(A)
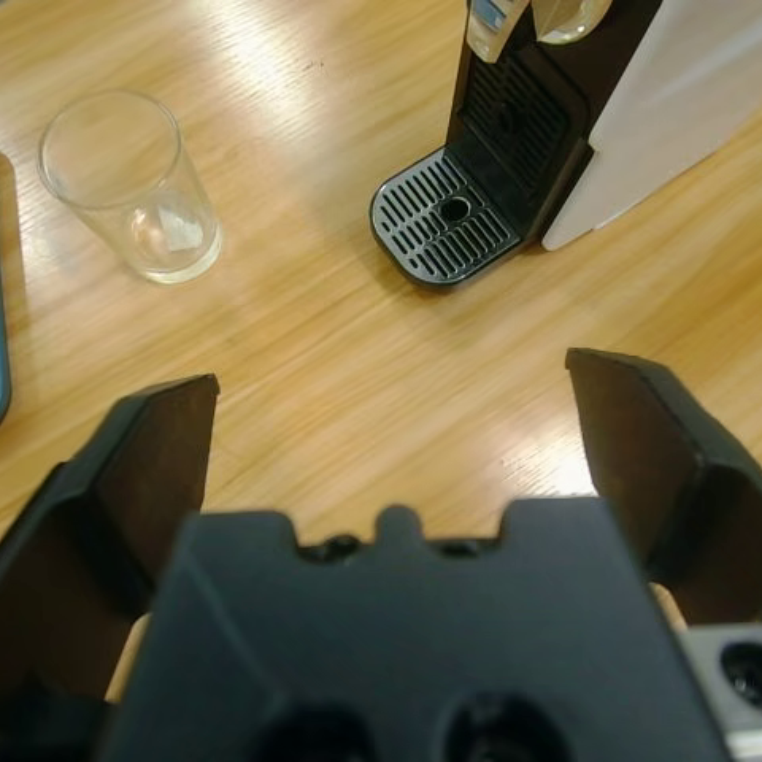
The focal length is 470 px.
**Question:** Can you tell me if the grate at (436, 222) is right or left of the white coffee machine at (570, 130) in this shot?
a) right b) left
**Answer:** b) left

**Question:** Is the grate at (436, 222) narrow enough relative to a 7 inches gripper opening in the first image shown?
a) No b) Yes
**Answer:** b) Yes

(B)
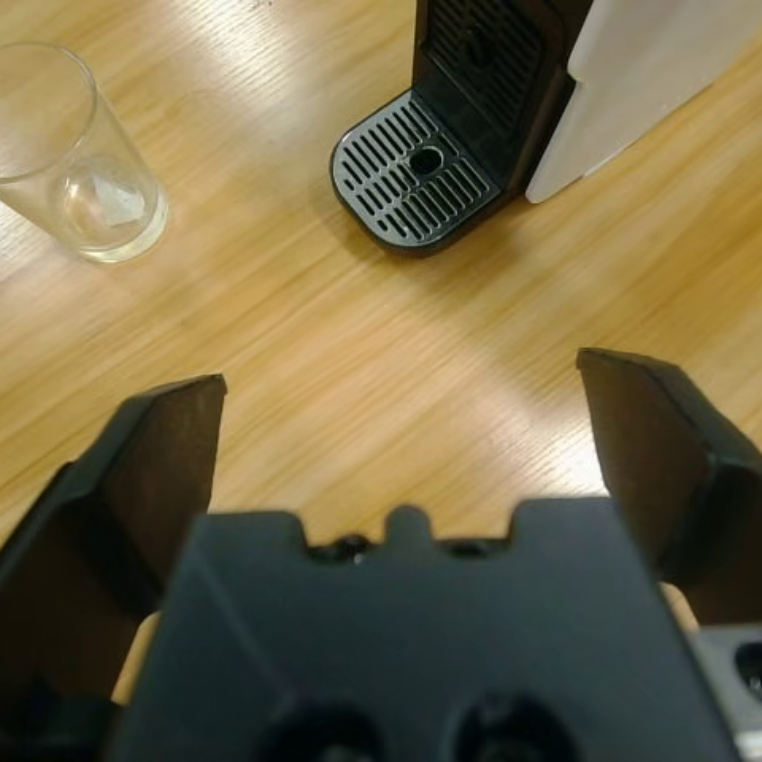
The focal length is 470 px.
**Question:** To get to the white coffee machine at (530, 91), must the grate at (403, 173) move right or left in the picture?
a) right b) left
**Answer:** a) right

